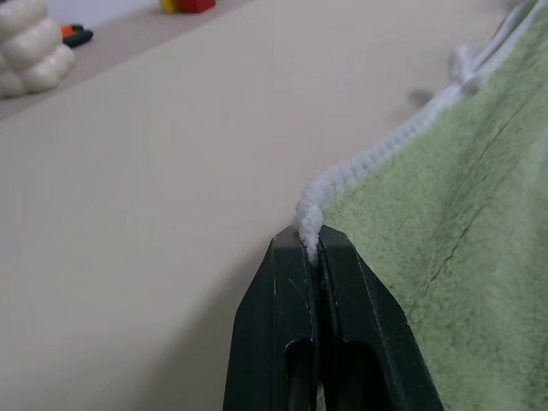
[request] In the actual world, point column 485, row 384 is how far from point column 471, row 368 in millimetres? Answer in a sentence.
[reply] The distance from point column 485, row 384 to point column 471, row 368 is 4mm.
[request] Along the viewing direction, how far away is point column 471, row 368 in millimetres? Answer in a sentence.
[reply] The z-distance from the camera to point column 471, row 368 is 78mm.
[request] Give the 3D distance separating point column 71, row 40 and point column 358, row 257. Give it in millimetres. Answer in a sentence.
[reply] Point column 71, row 40 and point column 358, row 257 sit about 548mm from each other.
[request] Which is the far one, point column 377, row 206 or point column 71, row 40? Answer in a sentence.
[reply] Ranking point column 377, row 206 and point column 71, row 40 by depth, the farther comes out as point column 71, row 40.
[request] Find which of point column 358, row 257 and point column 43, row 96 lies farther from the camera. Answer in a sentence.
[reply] Comparing point column 43, row 96 and point column 358, row 257, the more distant object is point column 43, row 96.
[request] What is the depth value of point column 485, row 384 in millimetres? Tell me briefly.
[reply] Point column 485, row 384 is at a depth of 76mm.
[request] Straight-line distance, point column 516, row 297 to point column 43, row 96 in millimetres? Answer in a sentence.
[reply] Going straight from point column 516, row 297 to point column 43, row 96 covers 429mm.
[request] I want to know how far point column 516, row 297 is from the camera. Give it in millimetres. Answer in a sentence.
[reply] Seen from the camera, point column 516, row 297 lies at a depth of 86mm.
